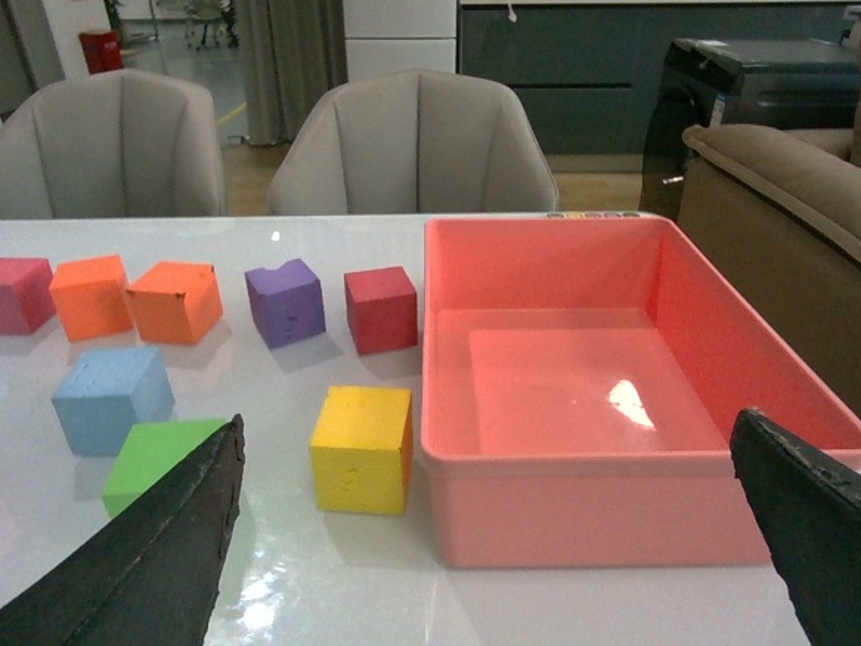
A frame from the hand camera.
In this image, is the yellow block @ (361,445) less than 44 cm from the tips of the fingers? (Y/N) Y.
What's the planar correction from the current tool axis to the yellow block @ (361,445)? 4.4 cm to the left, 19.8 cm down.
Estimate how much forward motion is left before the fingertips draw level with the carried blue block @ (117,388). Around 26.3 cm.
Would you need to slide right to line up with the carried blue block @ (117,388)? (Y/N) N.
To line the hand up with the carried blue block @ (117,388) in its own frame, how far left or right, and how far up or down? 22.9 cm to the left, 20.3 cm down.
